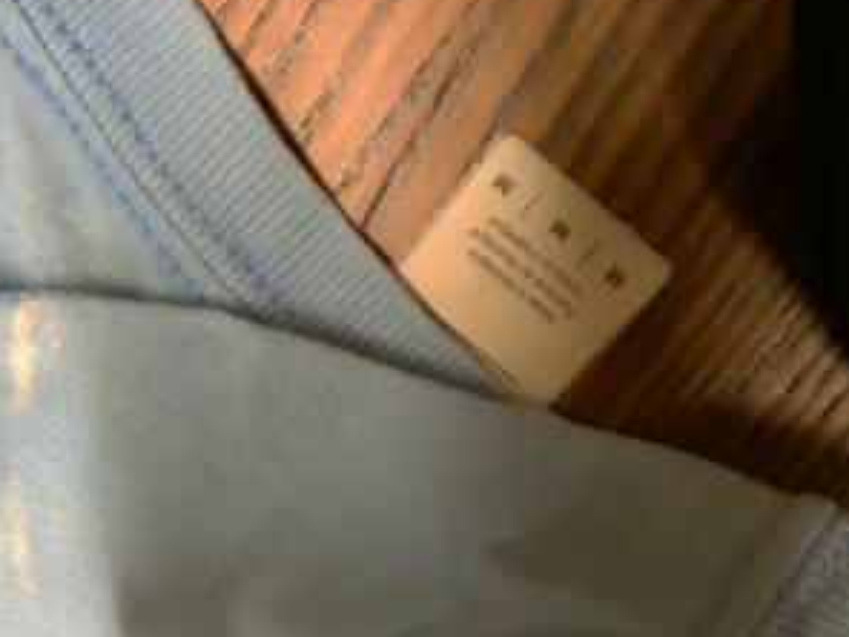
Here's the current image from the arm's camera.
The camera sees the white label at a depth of 114 millimetres.
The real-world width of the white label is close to 26 millimetres.
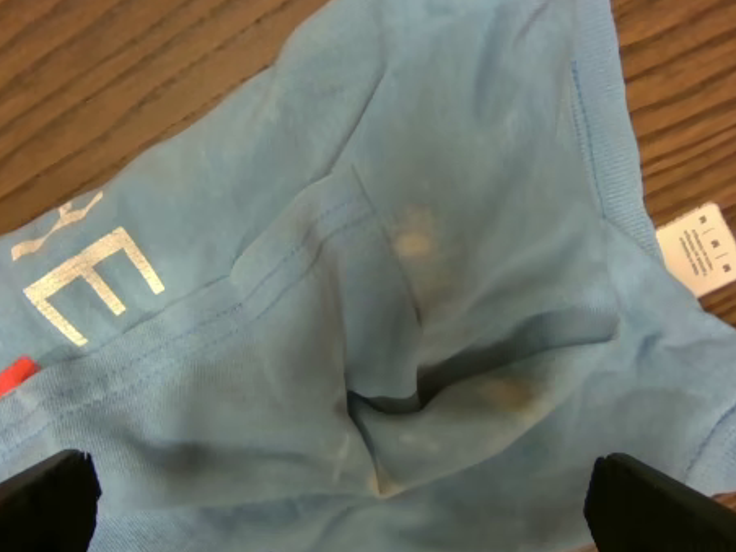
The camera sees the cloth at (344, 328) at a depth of 156 millimetres.
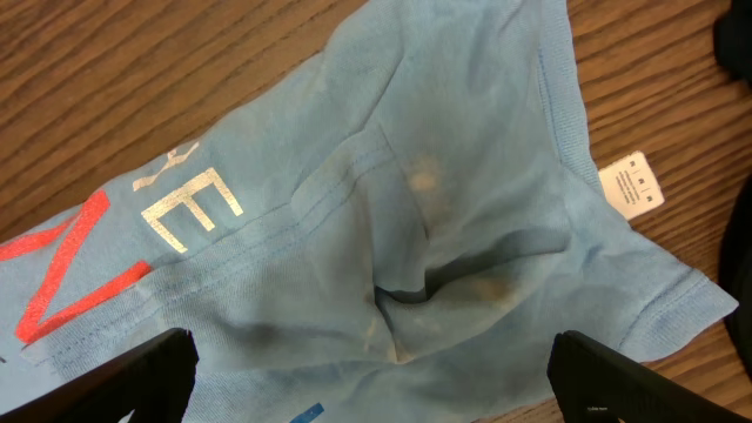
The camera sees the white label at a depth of 169 millimetres.
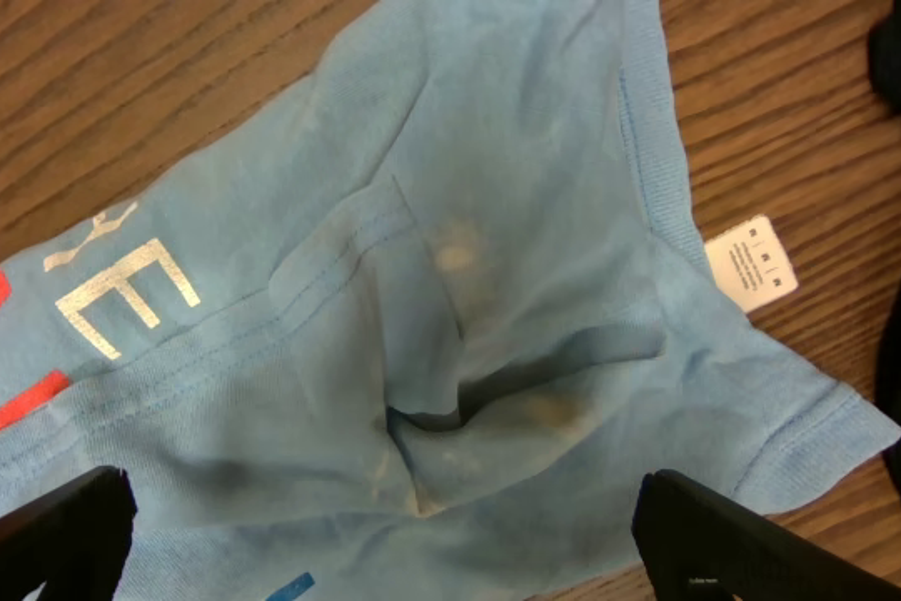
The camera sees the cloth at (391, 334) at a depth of 156 millimetres.
